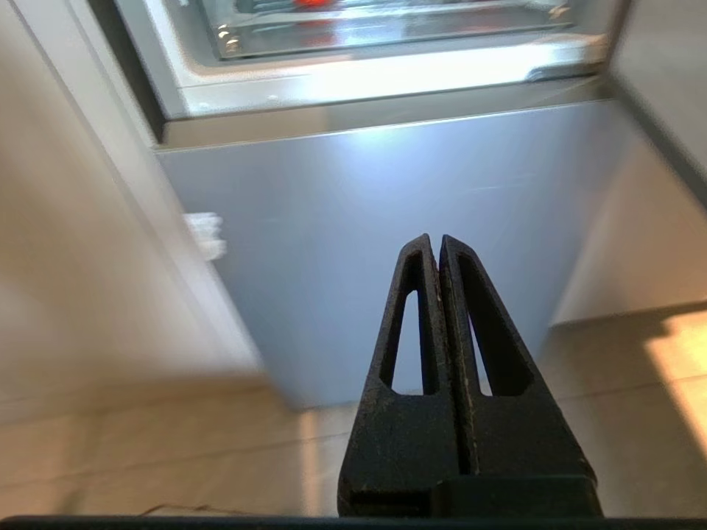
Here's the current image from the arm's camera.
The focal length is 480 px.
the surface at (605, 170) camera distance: 27in
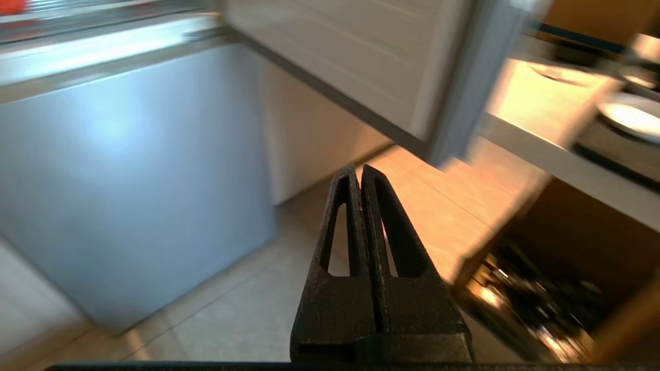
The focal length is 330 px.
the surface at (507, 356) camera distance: 42in
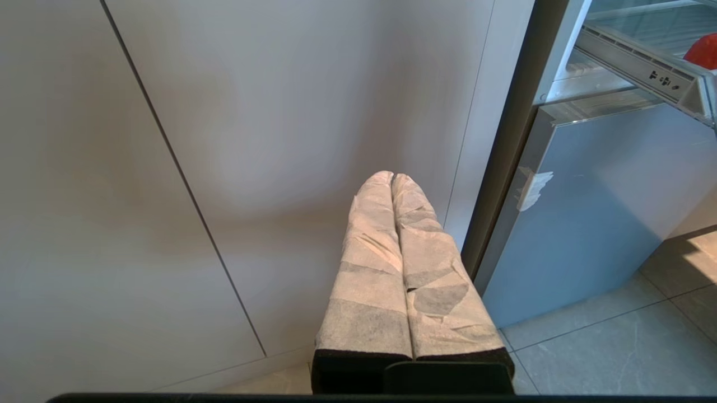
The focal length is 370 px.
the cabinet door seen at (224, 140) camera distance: 20in
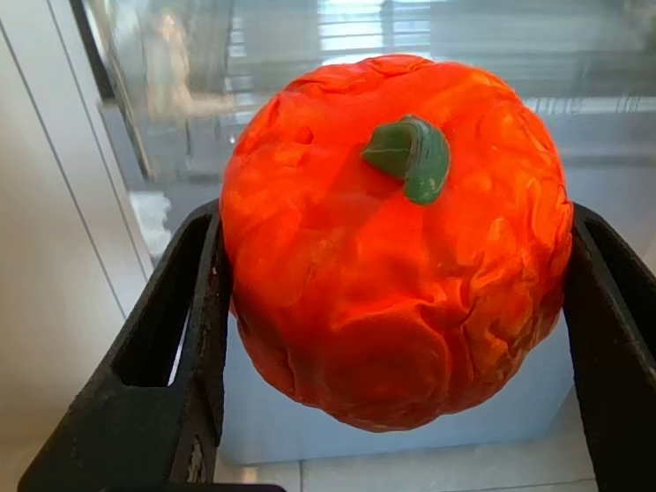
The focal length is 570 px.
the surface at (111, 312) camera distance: 34in
